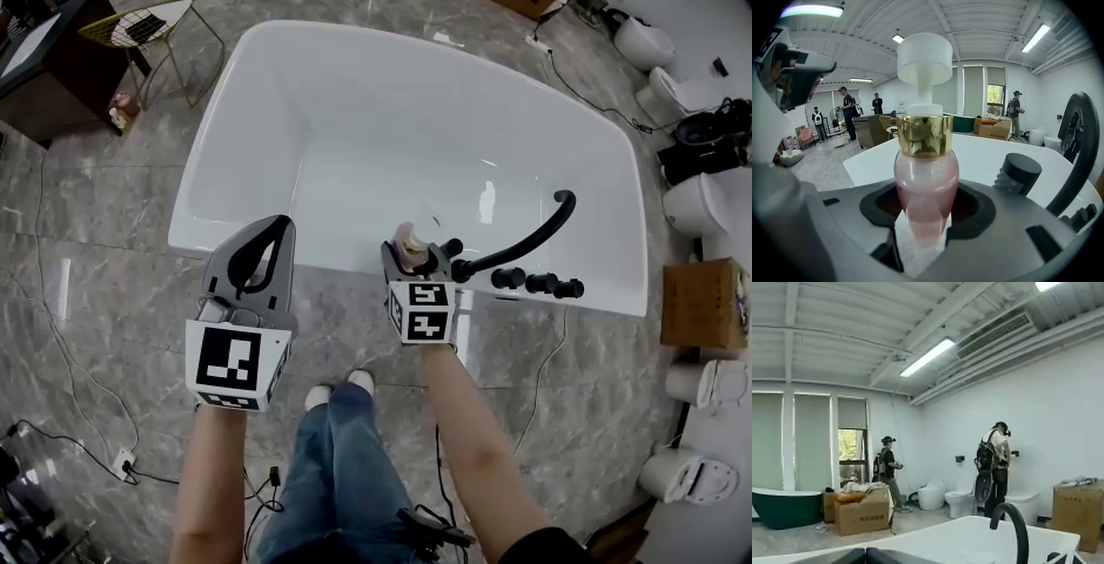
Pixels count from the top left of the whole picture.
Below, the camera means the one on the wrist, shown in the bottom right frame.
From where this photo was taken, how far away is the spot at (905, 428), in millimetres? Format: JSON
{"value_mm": 4237}
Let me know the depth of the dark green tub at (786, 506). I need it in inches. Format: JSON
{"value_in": 69.2}
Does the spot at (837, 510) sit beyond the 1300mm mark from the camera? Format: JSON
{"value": true}
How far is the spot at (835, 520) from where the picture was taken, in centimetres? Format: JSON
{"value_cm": 217.3}
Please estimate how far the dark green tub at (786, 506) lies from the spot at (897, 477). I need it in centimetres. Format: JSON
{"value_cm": 242.6}
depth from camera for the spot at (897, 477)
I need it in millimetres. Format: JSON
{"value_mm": 3810}
